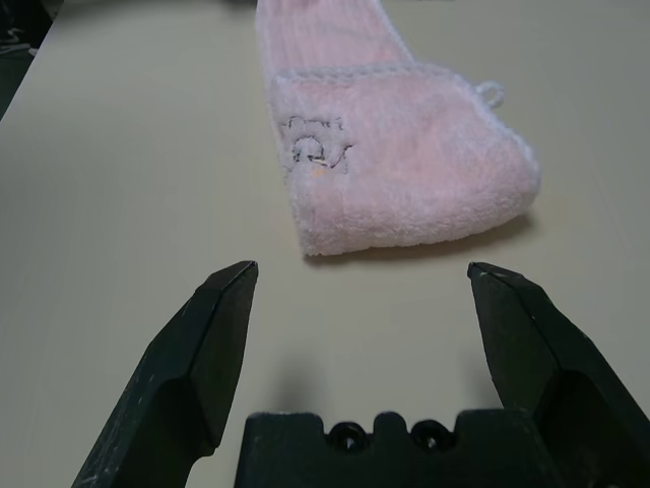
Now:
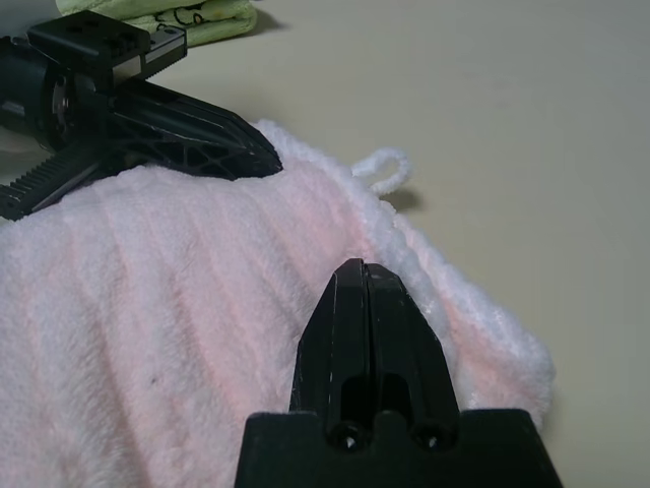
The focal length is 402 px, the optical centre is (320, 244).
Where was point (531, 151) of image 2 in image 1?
[595, 129]
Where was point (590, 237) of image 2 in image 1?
[603, 180]
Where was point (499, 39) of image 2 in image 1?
[624, 52]
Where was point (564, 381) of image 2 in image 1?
[540, 226]
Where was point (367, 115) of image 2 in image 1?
[488, 75]
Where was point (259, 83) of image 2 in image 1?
[418, 35]
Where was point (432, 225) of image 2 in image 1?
hidden
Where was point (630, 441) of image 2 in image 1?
[560, 255]
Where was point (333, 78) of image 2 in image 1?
[473, 46]
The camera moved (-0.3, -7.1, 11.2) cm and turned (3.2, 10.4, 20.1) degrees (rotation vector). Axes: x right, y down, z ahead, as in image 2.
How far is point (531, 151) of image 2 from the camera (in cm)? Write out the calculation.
In image 1: (595, 129)
Lens distortion: small
Corrected for the turn = (595, 129) rotated by (-3.2, -10.4, -20.1) degrees = (452, 95)
Shift in x = 452 - 531 = -79 px
Pixels from centre = 452 - 320 = 132 px
Depth = (focal length * move right - pixels from centre * move ahead) / shift = (402 * (-0.3) - 132 * 11.2) / (-79) = (-120.6 - 1478.4) / (-79) = -1599 / (-79) = 20.2 cm
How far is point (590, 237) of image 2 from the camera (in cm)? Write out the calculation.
In image 1: (603, 180)
Lens distortion: small
Corrected for the turn = (603, 180) rotated by (-3.2, -10.4, -20.1) degrees = (474, 136)
Shift in x = 474 - 590 = -116 px
Pixels from centre = 474 - 320 = 154 px
Depth = (focal length * move right - pixels from centre * move ahead) / shift = (402 * (-0.3) - 154 * 11.2) / (-116) = (-120.6 - 1724.8) / (-116) = -1845.4 / (-116) = 15.9 cm
